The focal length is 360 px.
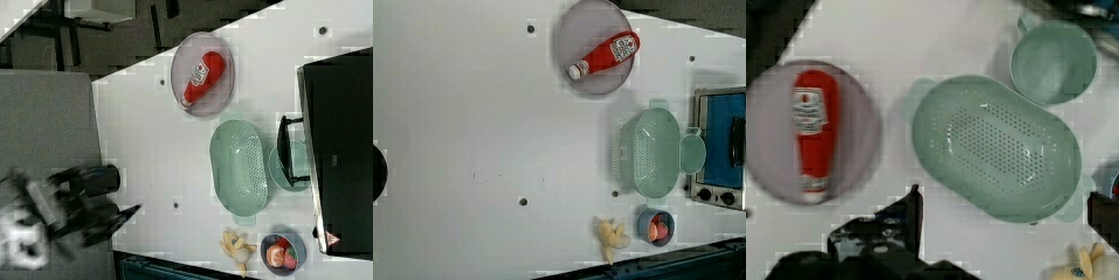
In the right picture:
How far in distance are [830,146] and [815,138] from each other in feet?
0.095

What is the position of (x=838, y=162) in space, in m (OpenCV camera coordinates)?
(-0.150, 0.036, 0.575)

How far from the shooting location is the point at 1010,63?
1.856ft

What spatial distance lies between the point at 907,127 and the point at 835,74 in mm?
144

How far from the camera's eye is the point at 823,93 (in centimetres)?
52.4

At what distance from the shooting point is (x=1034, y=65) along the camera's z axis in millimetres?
587

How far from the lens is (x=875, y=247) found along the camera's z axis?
0.344ft

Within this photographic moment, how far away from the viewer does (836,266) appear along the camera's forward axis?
0.319ft

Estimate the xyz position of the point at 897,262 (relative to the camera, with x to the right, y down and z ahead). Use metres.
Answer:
(-0.009, 0.032, 0.096)

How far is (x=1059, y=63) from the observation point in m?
0.581

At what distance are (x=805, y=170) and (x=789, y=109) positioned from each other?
104 mm

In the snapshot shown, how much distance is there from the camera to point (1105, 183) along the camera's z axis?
2.008ft

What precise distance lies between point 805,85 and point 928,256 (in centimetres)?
33.2

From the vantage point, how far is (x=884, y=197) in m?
0.598

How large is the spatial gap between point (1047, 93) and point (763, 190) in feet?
1.576

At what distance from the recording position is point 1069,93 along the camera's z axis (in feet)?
1.869

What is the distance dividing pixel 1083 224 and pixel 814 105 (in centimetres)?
48.3

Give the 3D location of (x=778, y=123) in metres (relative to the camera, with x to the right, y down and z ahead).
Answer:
(-0.244, -0.027, 0.570)
